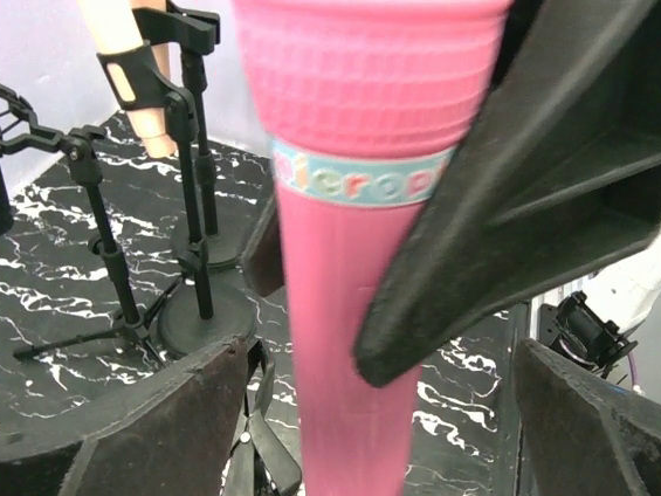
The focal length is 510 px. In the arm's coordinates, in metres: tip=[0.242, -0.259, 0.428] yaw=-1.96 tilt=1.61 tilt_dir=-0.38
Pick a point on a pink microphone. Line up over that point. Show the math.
Pink microphone: pixel (367, 69)
Where the gripper would land: (377, 345)
Gap right in the image ~ -0.017 m
Gap up in the image ~ -0.018 m (measured in the arm's xy plane; from this camera angle, the point appears above the landing spot)
Image right, in the arm's axes = (cos(yaw), sin(yaw)) = (cos(-1.96), sin(-1.96)) = (-0.379, -0.925)
Image up, in the arm's axes = (-sin(yaw), cos(yaw)) = (0.925, -0.379)
Move = gap right * image right + gap up * image up = -0.017 * (-0.379, -0.925) + (-0.018) * (0.925, -0.379) = (-0.010, 0.023) m
New position = tip + move = (0.242, -0.259) + (-0.010, 0.023) = (0.232, -0.236) m
Length of the move = sqrt((-0.010)**2 + 0.023**2) = 0.025 m
Already lined up (within 0.02 m)? 0.025 >= 0.02, so no
